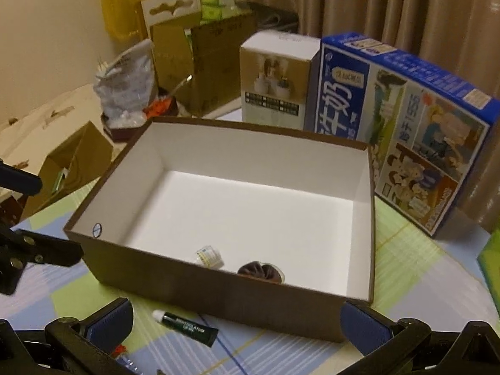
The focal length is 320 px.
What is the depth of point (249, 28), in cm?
119.9
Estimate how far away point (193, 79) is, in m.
1.15
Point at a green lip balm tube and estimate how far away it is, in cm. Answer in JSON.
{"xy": [186, 327], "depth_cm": 36.9}
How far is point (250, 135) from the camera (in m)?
0.46
